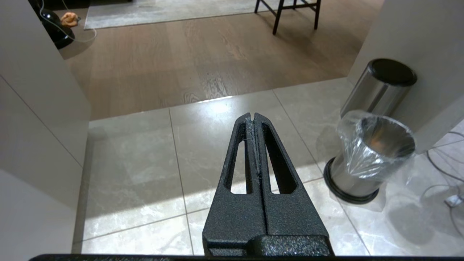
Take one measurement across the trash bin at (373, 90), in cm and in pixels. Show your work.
True size ≈ 19.5 cm
Edge pixels: (357, 81), (396, 104)
Apparent size = √((396 − 357)² + (104 − 81)²) = 45 px
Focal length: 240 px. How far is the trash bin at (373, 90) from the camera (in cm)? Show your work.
Distance = focal length × true size ÷ apparent size = 240 × 19.5 ÷ 45 = 104.0 cm
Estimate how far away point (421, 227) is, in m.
0.917
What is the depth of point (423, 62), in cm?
102.0
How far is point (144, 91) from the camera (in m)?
1.423
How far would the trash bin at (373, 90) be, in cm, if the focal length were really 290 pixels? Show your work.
Distance = focal length × true size ÷ apparent size = 290 × 19.5 ÷ 45 = 125.7 cm
